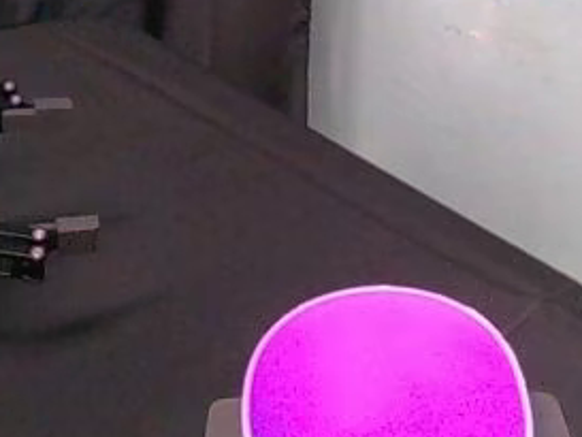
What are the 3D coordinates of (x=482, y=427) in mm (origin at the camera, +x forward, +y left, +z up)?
(182, -42, -46)

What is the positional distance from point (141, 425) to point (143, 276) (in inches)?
4.70

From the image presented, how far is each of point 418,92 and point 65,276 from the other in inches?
22.22

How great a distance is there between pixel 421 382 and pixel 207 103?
0.54 metres

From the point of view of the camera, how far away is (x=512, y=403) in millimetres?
170

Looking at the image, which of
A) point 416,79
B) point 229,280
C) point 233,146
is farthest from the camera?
point 416,79

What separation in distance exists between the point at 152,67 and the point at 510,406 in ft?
2.11

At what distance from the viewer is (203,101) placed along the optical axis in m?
0.71

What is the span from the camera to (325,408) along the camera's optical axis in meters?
0.20

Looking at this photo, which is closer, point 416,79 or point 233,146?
point 233,146

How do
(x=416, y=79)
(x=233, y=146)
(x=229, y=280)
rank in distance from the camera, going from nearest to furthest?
1. (x=229, y=280)
2. (x=233, y=146)
3. (x=416, y=79)

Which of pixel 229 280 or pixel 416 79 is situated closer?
pixel 229 280

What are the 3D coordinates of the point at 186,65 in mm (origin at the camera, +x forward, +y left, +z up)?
(775, 95, 140)

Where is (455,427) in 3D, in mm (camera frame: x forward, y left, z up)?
(189, -37, -48)

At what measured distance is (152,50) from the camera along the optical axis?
0.80 meters

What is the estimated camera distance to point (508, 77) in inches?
33.17

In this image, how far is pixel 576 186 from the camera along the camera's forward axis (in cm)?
81.3

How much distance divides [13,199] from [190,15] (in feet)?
1.29

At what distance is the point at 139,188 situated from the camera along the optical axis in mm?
585

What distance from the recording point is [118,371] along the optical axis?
431 mm

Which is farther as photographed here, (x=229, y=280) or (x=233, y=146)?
(x=233, y=146)

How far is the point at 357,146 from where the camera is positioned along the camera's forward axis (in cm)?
107.8

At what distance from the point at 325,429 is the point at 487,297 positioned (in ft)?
1.03
